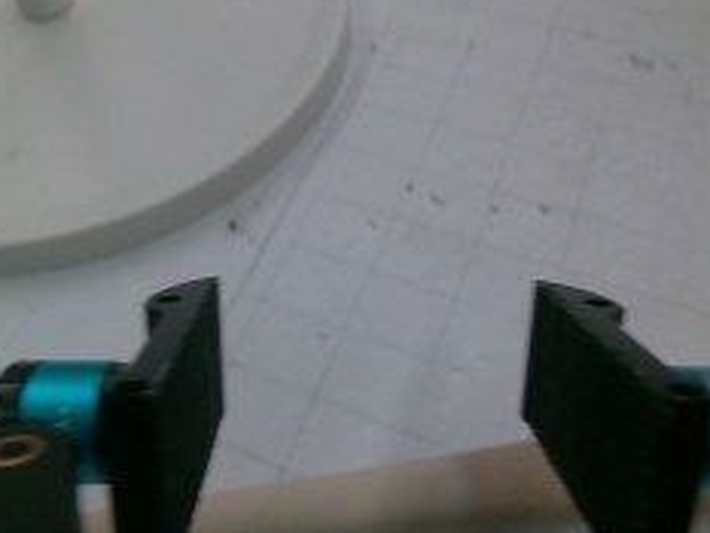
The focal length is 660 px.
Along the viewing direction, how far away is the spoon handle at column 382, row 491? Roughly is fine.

5 inches

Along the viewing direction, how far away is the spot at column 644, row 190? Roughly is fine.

8 inches

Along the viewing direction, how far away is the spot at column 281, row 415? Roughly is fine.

6 inches

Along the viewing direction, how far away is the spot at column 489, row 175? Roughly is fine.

8 inches

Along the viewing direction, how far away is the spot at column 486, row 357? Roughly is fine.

7 inches

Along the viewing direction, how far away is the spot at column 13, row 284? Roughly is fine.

7 inches

